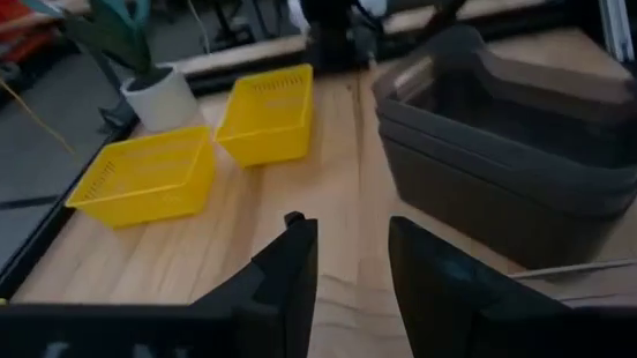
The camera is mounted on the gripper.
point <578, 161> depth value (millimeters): 363
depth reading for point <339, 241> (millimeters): 390
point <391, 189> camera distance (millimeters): 421
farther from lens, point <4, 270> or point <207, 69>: point <207, 69>
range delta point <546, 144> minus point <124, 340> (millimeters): 339
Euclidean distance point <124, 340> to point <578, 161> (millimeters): 431
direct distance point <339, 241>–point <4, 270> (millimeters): 398
